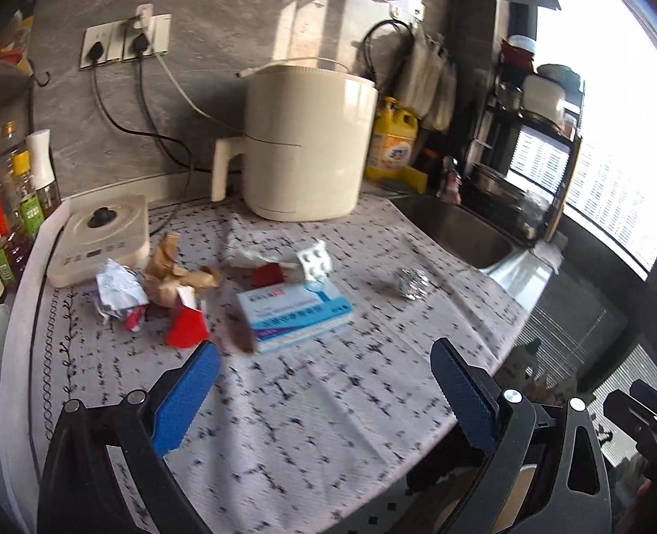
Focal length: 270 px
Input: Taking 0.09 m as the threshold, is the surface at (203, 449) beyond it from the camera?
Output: yep
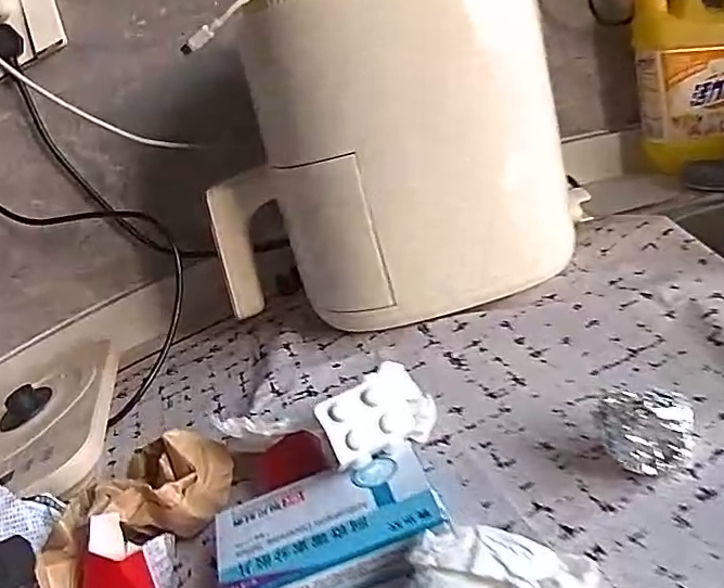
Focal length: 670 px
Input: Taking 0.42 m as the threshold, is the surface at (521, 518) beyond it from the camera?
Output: nope
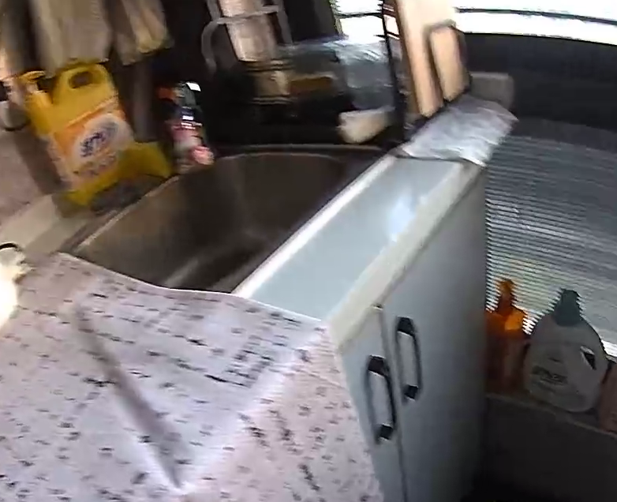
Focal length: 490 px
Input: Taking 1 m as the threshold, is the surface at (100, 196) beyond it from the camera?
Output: nope
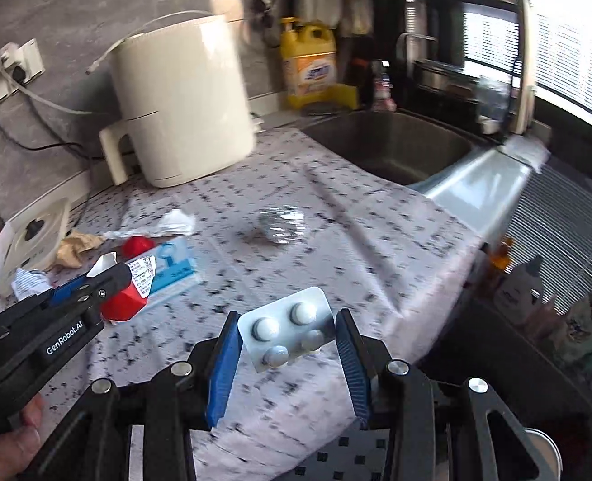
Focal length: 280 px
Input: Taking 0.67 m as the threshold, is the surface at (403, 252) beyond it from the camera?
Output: nope
